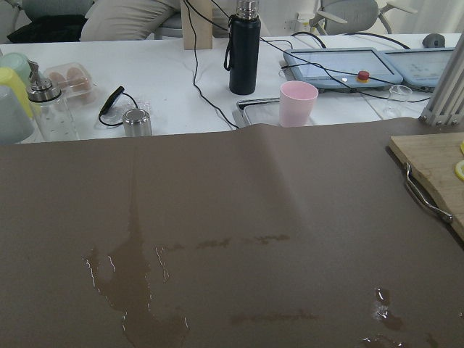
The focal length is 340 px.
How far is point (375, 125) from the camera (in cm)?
62.3
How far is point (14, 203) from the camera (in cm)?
45.7
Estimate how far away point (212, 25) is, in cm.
105.5
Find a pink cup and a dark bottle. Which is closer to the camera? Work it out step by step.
Pink cup: at (299, 94), depth ≈ 68.2 cm
Dark bottle: at (245, 23), depth ≈ 77.8 cm
Depths: 68.2 < 77.8
Closer to the camera: pink cup
